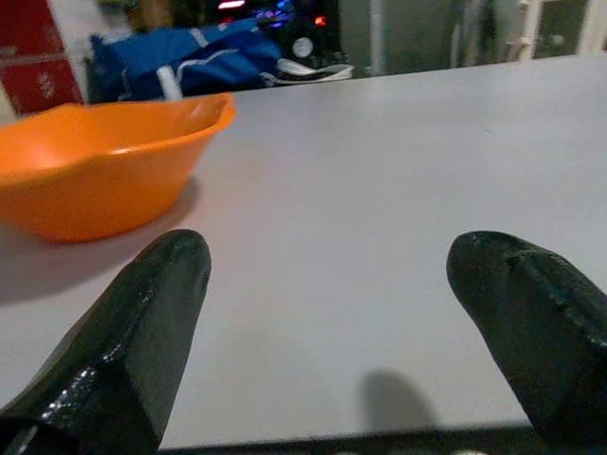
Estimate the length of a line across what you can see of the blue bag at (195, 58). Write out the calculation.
Real size ≈ 38.4 cm
Endpoints: (94, 70), (279, 50)
Size in the image = √((279 − 94)² + (70 − 50)²) = 186 px
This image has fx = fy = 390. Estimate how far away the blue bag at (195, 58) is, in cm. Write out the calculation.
Depth = focal length × real size ÷ size in the image = 390 × 38.4 ÷ 186 = 80.5 cm
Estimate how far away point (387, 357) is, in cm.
12.9
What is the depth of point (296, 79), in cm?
81.3
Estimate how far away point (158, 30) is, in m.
0.739
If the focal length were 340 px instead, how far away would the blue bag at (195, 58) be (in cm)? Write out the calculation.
Depth = focal length × real size ÷ size in the image = 340 × 38.4 ÷ 186 = 70.2 cm
